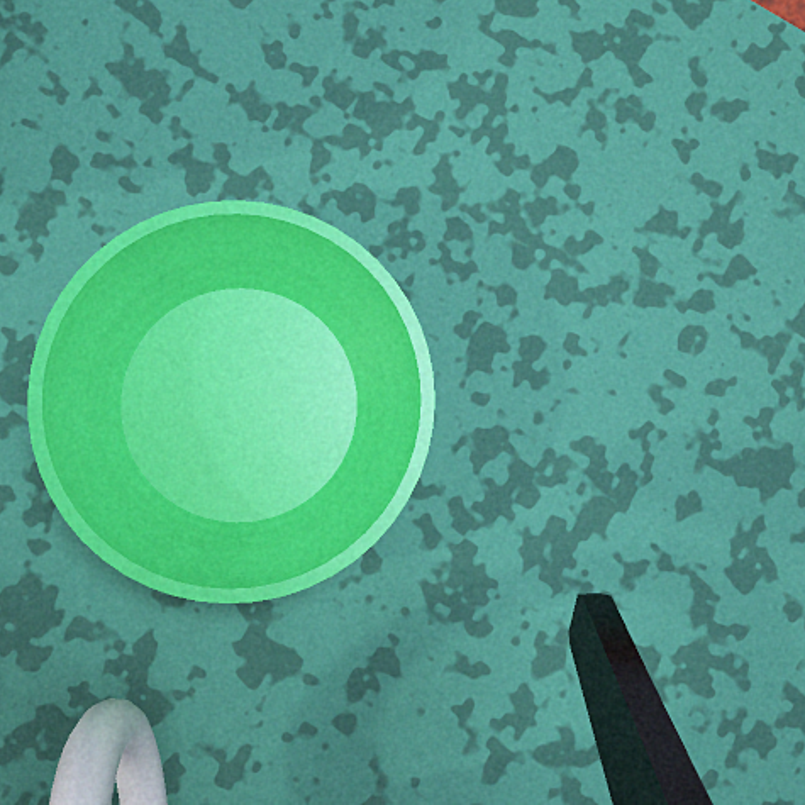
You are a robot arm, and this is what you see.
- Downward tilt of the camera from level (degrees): 81
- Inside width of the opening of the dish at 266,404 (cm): 8.8
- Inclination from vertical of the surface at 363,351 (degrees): 43
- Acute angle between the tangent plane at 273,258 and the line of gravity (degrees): 42
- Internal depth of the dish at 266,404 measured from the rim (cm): 1.6
